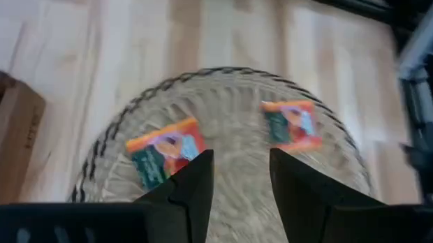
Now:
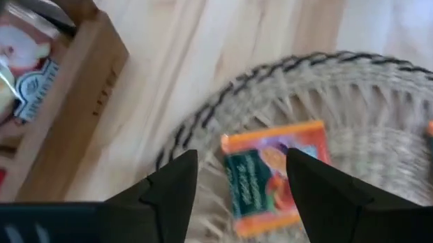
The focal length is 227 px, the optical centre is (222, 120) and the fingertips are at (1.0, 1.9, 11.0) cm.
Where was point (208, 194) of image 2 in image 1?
[124, 181]
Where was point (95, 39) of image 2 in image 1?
[17, 99]
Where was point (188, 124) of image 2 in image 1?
[102, 139]
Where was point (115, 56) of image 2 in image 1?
[35, 106]
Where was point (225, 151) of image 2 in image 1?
[131, 151]
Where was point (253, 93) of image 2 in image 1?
[144, 109]
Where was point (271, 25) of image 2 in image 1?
[150, 60]
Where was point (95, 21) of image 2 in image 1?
[14, 88]
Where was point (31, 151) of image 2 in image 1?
out of view
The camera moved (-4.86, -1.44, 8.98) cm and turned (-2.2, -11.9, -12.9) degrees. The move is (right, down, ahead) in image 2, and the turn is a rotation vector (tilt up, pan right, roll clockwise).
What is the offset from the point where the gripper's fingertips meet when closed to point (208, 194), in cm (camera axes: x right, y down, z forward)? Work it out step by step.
In image 1: (124, 181)
Lens distortion: small
Without the rotation = (124, 181) rotated by (2.2, 11.9, 12.9) degrees = (167, 151)
Shift in y = 151 − 194 = -43 px
Pixels from centre = 151 − 120 = 31 px
Depth = (focal length × move down − pixels from centre × move ahead) / shift = (227 × (-1.44) − 31 × 8.98) / (-43) = (-326.88 − 278.38) / (-43) = -605.26 / (-43) = 14.1 cm
Right of the camera = (x − centre x) × depth / focal length = (208 − 222) × 14.1 / 227 = -0.9 cm
Down from the camera = (y − centre y) × depth / focal length = (194 − 120) × 14.1 / 227 = 4.6 cm
Offset = (right, down, depth) − fingertips = (-0.9, 4.6, 14.1) − (1.0, 1.9, 11.0) = (-1.9, 2.7, 3.1) cm
Would the fingertips close on that exact spot? no
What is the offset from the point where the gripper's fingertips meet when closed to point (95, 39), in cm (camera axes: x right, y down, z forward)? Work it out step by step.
In image 1: (17, 99)
Lens distortion: small
Without the rotation = (17, 99) rotated by (2.2, 11.9, 12.9) degrees = (98, 59)
Shift in y = 59 − 39 = 20 px
Pixels from centre = 59 − 120 = -61 px
Depth = (focal length × move down − pixels from centre × move ahead) / shift = (227 × (-1.44) − (-61) × 8.98) / 20 = (-326.88 − (-547.78)) / 20 = 220.9 / 20 = 11.0 cm
Right of the camera = (x − centre x) × depth / focal length = (95 − 222) × 11.0 / 227 = -6.2 cm
Down from the camera = (y − centre y) × depth / focal length = (39 − 120) × 11.0 / 227 = -3.9 cm
Offset = (right, down, depth) − fingertips = (-6.2, -3.9, 11.0) − (1.0, 1.9, 11.0) = (-7.2, -5.8, 0.0) cm
Would the fingertips close on that exact spot? no
